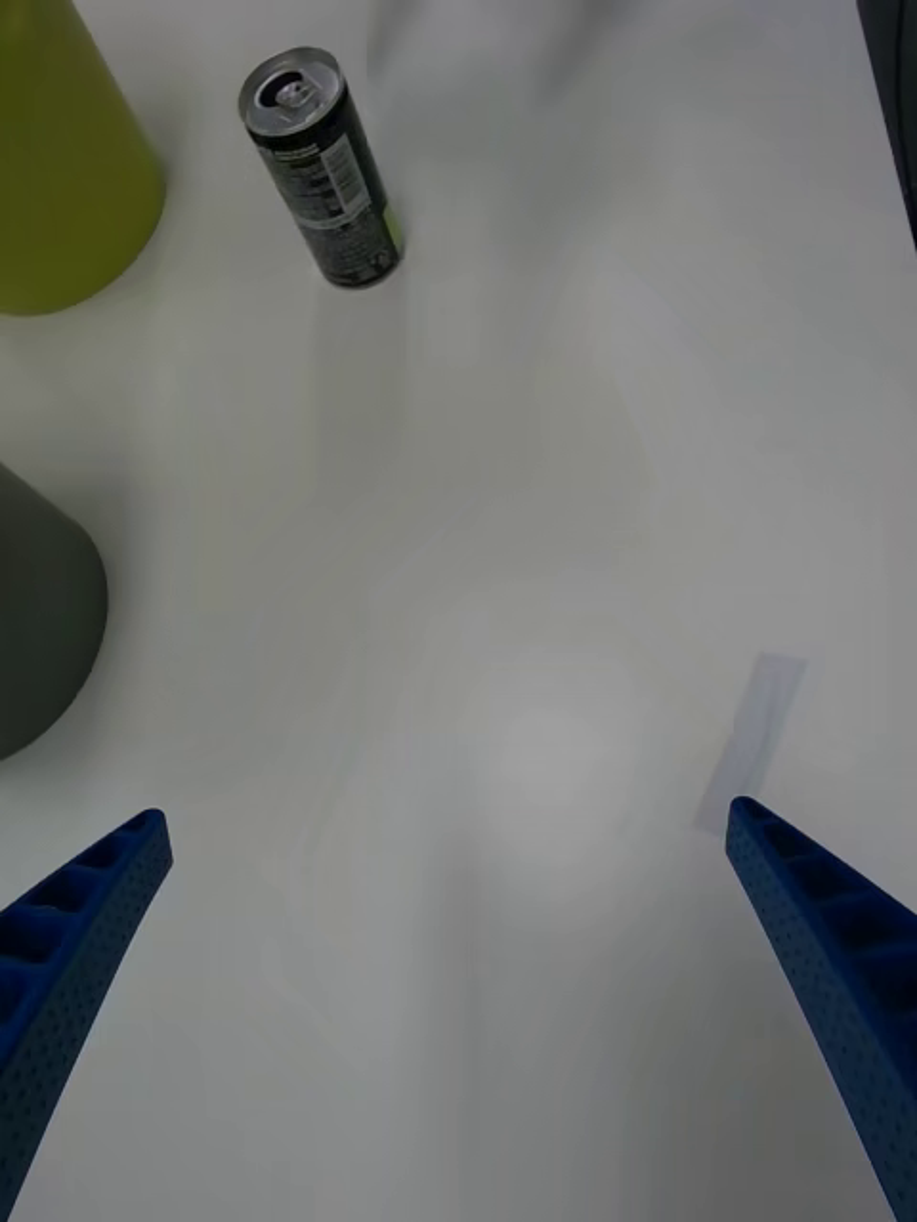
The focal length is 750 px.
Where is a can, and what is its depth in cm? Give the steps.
Position in the image: (319, 170)
Edges: (277, 190), (371, 152)
Size in pixels = √((371 - 277)² + (190 - 152)²) = 101 px
Real size ≈ 5.2 cm
Depth = focal length × real size / size in pixels = 750 × 5.2 / 101 = 38.6 cm
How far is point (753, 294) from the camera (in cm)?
39.4
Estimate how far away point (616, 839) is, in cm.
32.3
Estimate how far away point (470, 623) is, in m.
0.37
